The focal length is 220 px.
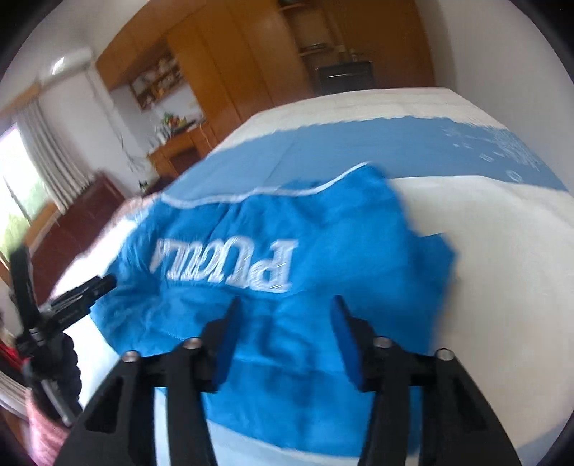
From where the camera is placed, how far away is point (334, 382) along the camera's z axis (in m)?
0.130

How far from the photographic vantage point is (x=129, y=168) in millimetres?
2204

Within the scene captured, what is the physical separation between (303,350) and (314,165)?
32.1cm

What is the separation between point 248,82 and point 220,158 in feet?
5.192

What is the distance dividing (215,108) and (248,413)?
7.806ft

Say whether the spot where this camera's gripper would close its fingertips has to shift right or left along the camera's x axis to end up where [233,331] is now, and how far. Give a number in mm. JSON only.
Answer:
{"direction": "left", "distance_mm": 26}

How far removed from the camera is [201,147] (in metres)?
2.237

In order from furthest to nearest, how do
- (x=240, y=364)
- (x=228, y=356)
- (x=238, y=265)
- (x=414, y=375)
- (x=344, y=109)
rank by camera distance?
(x=344, y=109), (x=238, y=265), (x=240, y=364), (x=228, y=356), (x=414, y=375)

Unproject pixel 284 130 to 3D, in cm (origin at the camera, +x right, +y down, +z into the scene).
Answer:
(-0.7, -33.6, 60.1)

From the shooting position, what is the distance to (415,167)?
0.950 ft

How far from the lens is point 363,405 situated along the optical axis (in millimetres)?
109

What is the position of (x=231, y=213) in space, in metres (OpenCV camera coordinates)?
(-0.070, -0.038, 0.273)

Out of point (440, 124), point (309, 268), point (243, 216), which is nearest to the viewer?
point (309, 268)

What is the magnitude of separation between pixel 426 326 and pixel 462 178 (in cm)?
25.1

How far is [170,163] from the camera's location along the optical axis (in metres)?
2.470

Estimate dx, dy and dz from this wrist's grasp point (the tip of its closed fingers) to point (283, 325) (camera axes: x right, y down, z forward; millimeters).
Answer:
(-3, 30, 41)

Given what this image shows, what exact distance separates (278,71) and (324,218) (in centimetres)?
194.4

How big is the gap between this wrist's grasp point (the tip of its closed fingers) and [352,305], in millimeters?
50

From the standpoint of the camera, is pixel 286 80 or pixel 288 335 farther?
pixel 286 80

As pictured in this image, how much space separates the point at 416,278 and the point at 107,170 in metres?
3.008

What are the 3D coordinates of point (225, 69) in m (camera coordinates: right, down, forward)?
(-0.564, -1.600, 1.509)

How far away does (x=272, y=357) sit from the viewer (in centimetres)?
15.5

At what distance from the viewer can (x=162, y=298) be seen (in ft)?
0.767

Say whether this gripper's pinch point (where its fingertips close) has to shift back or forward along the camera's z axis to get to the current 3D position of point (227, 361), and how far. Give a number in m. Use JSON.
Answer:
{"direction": "back", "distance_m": 0.047}

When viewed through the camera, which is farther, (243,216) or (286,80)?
(286,80)

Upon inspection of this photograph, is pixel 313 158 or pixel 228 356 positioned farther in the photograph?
pixel 313 158

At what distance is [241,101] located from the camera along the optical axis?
1.770m
